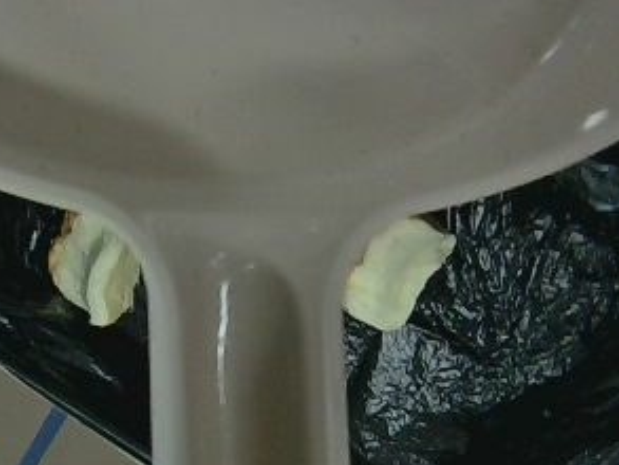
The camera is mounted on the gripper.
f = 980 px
Of the spot at (x=203, y=56) and the spot at (x=518, y=290), the one with the larger depth is the spot at (x=518, y=290).
Looking through the camera, the spot at (x=501, y=132) is about 202 mm away.
The straight-line distance between the spot at (x=478, y=436) and the spot at (x=203, y=56) is 322 mm.
The distance from the spot at (x=501, y=132) to the spot at (x=554, y=453) is 266 mm.
The image puts the spot at (x=478, y=436) at a depth of 486 mm.
For the spot at (x=554, y=453) versus the spot at (x=163, y=125), closer to the camera is the spot at (x=163, y=125).
